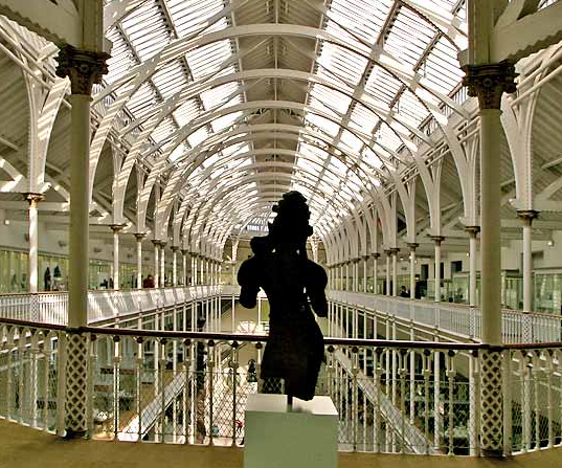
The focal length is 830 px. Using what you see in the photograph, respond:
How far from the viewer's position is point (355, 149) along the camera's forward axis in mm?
39165

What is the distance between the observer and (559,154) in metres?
24.4

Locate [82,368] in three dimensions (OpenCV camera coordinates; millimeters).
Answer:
(-2085, 1390, 8944)

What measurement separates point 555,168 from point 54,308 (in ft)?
51.2

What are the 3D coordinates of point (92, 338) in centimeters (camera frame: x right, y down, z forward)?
(-201, 110, 905)

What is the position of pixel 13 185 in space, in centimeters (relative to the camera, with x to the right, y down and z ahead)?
(-673, -123, 2098)

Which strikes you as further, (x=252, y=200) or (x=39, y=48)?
(x=252, y=200)

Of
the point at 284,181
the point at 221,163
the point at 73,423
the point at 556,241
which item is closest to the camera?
the point at 73,423

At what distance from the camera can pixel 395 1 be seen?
20620mm

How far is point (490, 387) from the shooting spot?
8.62 meters

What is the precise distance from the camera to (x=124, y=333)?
912cm

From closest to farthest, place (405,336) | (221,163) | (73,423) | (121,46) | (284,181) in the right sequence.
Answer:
(73,423) < (121,46) < (405,336) < (221,163) < (284,181)

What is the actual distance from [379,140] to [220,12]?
13.4 m

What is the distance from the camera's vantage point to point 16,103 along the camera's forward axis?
2324cm

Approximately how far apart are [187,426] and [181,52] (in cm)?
1557

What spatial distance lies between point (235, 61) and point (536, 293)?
14.5 m

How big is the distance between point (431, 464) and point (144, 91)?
24.1 metres

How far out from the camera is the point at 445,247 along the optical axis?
134 ft

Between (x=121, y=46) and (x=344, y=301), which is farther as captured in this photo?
(x=344, y=301)

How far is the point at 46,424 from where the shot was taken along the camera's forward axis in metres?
8.79

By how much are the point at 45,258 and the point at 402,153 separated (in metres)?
16.1

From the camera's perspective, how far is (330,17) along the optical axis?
23.2 meters
